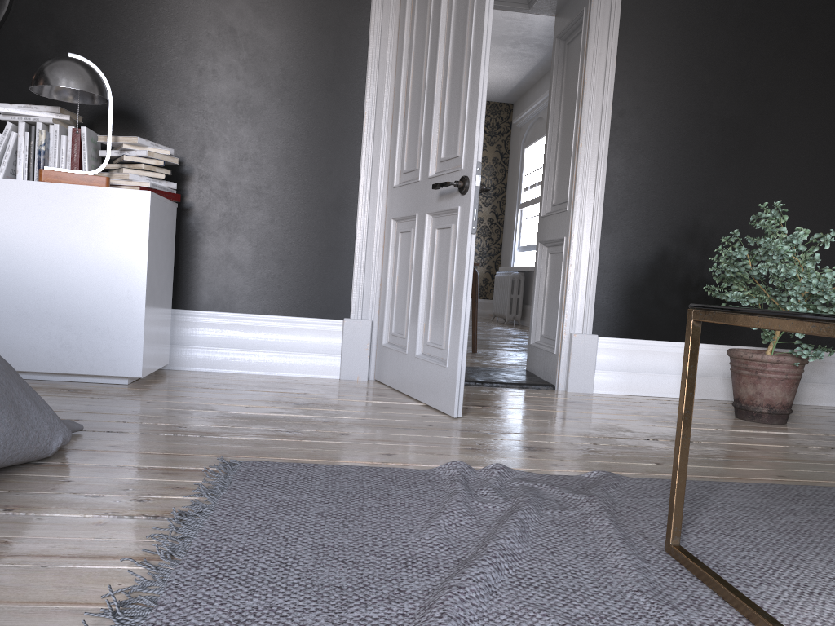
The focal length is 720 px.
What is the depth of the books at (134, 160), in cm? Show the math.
Endpoints: (111, 158), (163, 161)
True size ≈ 26.1 cm
Size in pixels = √((163 − 111)² + (161 − 158)²) = 52 px
Distance from the camera = focal length × true size / size in pixels = 720 × 26.1 / 52 = 361.4 cm
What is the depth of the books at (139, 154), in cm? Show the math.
Endpoints: (99, 153), (178, 159)
True size ≈ 39.7 cm
Size in pixels = √((178 − 99)² + (159 − 153)²) = 79 px
Distance from the camera = focal length × true size / size in pixels = 720 × 39.7 / 79 = 361.8 cm
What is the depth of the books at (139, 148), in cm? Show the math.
Endpoints: (112, 145), (173, 152)
True size ≈ 30.8 cm
Size in pixels = √((173 − 112)² + (152 − 145)²) = 61 px
Distance from the camera = focal length × true size / size in pixels = 720 × 30.8 / 61 = 363.5 cm
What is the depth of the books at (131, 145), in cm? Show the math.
Endpoints: (97, 140), (173, 149)
True size ≈ 37.6 cm
Size in pixels = √((173 − 97)² + (149 − 140)²) = 77 px
Distance from the camera = focal length × true size / size in pixels = 720 × 37.6 / 77 = 351.6 cm
